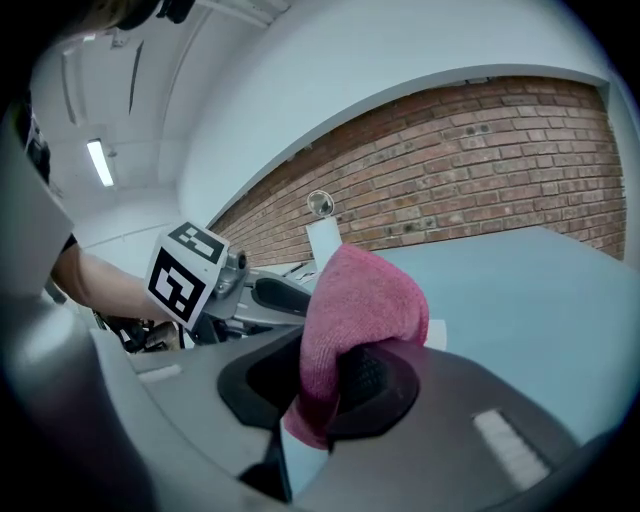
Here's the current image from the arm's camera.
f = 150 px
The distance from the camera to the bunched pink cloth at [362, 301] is 3.5in.
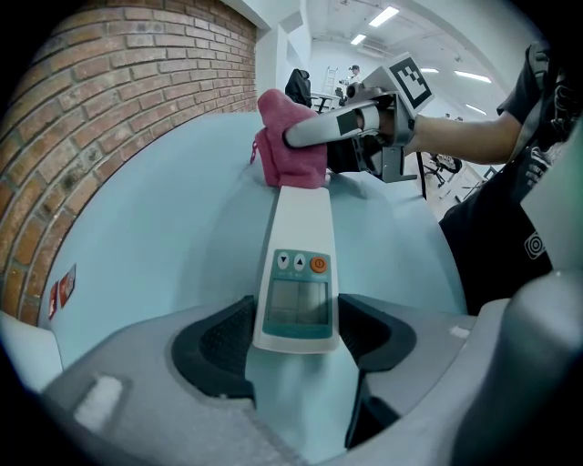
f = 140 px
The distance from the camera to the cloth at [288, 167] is 5.5in.
